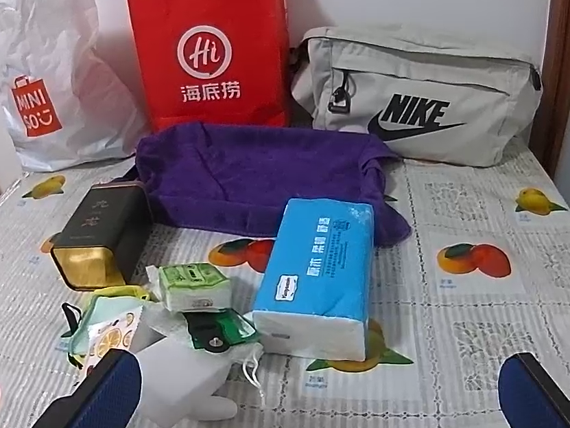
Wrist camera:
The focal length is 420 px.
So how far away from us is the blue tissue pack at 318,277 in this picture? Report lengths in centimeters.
Somewhere near 33.9 cm.

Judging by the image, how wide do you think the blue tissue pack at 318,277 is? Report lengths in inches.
Roughly 3.5 in.

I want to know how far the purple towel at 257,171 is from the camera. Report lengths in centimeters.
The camera is 58.6 cm from the purple towel at 257,171.

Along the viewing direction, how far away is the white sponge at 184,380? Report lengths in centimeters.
Around 28.3 cm.

